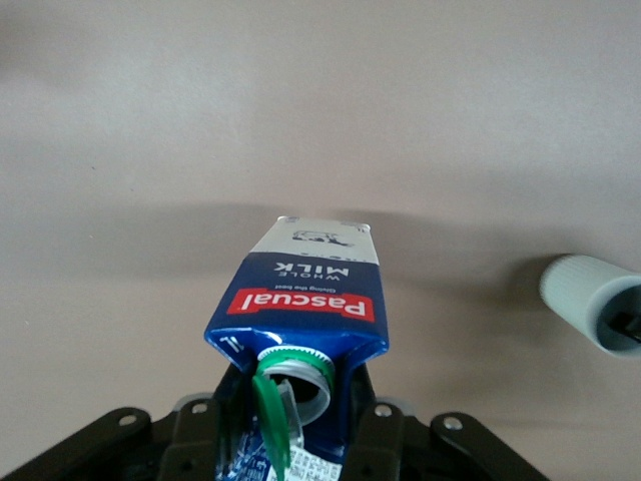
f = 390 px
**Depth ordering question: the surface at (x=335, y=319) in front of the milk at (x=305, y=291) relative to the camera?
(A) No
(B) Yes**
B

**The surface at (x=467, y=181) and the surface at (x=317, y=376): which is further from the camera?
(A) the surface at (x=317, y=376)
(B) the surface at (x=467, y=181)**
B

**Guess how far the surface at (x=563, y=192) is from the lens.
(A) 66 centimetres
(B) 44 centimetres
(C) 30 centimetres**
B

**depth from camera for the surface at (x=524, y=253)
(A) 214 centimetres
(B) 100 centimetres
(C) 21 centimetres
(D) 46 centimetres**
D

